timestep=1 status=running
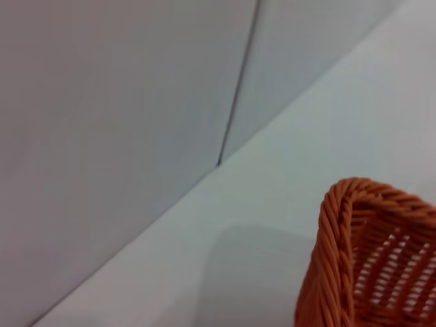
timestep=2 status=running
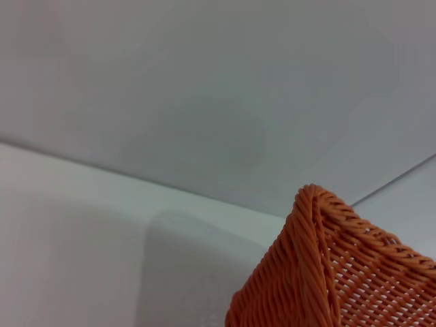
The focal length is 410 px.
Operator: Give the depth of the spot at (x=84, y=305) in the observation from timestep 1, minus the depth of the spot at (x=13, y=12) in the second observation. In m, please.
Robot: 0.065 m
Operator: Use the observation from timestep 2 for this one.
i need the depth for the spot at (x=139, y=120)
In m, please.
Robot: 0.304 m
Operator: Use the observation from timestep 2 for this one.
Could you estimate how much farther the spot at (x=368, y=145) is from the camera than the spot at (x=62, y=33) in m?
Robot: 0.153 m
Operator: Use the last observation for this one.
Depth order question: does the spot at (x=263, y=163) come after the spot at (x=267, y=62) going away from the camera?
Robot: Yes
